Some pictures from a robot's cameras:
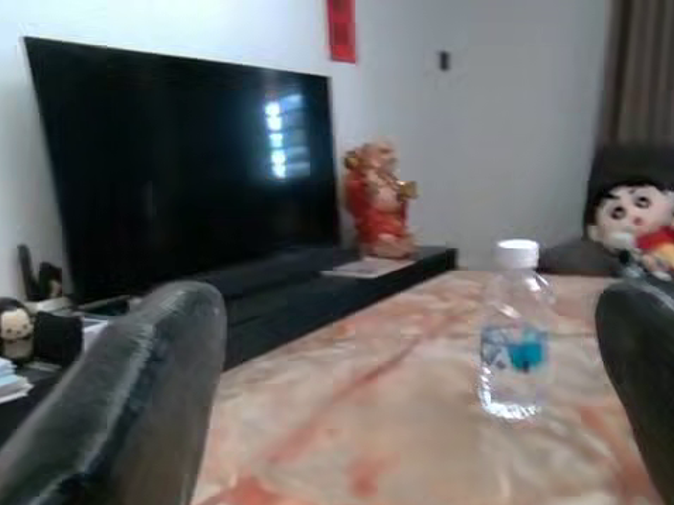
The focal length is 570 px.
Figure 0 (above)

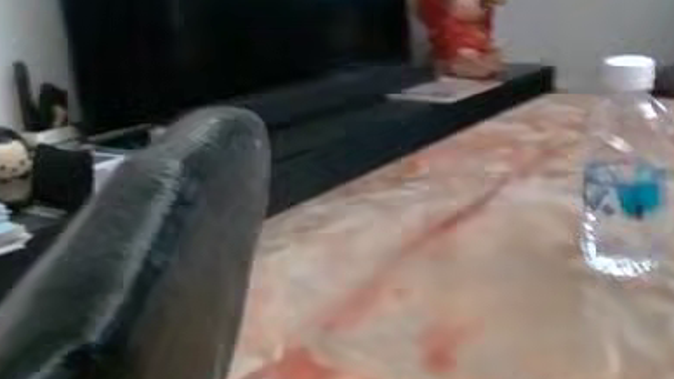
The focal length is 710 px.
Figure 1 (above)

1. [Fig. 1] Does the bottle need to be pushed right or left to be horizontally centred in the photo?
left
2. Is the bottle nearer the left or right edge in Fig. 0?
right
